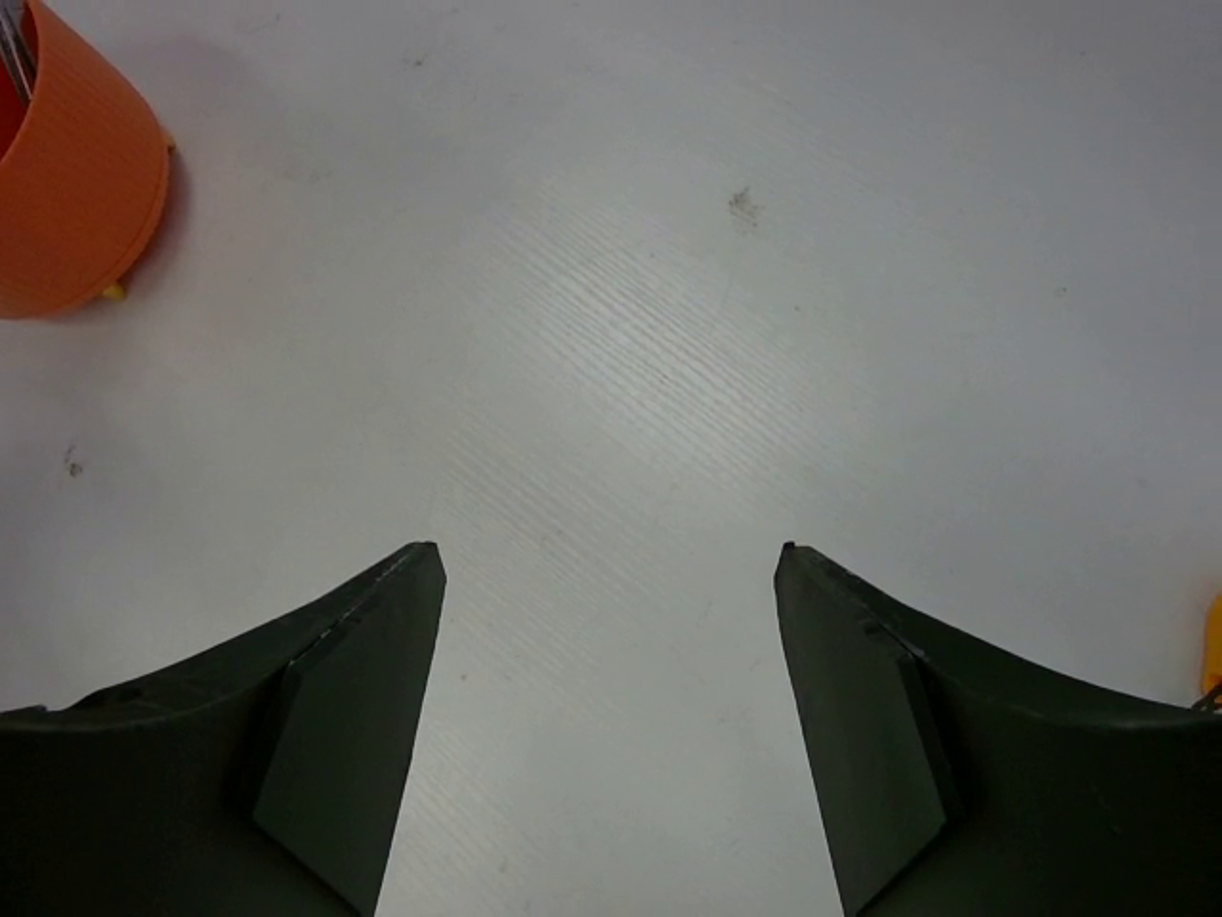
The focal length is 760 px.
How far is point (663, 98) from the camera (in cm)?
36.5
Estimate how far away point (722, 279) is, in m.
0.340
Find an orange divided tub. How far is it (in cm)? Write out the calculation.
Pixel: (86, 151)
Edge pixels: (85, 42), (85, 302)
Span in pixels = 302 - 42 = 260 px
True span: about 11.9 cm
Distance from the camera = focal length * true span / span in pixels = 760 * 11.9 / 260 = 34.8 cm
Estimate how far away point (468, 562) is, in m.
0.332
